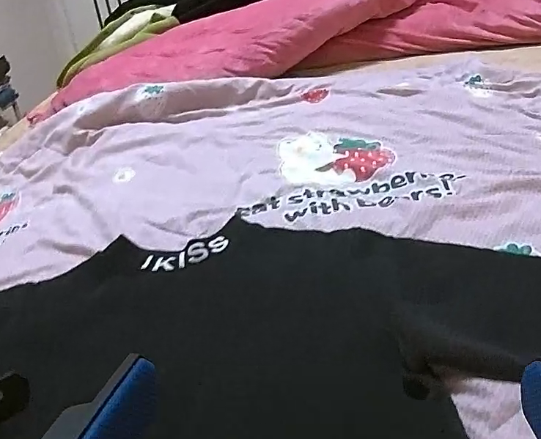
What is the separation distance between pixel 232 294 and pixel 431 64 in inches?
28.06

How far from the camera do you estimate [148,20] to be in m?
1.188

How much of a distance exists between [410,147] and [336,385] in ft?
1.173

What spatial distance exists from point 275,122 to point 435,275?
41.6 cm

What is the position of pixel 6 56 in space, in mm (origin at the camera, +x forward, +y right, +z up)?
(2494, -1797, 1080)

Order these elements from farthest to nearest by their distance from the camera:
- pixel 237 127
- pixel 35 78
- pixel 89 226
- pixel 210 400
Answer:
1. pixel 35 78
2. pixel 237 127
3. pixel 89 226
4. pixel 210 400

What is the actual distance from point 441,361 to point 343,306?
9.5cm

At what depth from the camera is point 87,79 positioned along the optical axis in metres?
1.003

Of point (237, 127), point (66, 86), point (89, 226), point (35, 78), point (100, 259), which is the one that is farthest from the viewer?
point (35, 78)

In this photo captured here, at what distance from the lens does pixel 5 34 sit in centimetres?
246.2

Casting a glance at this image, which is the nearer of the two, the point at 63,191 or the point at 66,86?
the point at 63,191

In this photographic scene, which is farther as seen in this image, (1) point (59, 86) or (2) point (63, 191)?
(1) point (59, 86)

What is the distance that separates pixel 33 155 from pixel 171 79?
12.10 inches

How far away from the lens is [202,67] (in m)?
0.849

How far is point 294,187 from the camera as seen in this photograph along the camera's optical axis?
51.7 centimetres

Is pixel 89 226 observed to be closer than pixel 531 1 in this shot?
Yes

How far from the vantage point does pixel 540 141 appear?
0.488 meters

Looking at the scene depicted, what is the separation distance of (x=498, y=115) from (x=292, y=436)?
0.527 meters

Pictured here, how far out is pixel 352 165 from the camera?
0.530 m

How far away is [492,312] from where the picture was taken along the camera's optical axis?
0.295 metres

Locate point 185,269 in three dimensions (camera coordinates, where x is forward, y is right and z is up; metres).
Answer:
(0.426, -0.082, -0.047)

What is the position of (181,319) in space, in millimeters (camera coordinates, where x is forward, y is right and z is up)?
(369, -76, -83)

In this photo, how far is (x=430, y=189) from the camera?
453 millimetres
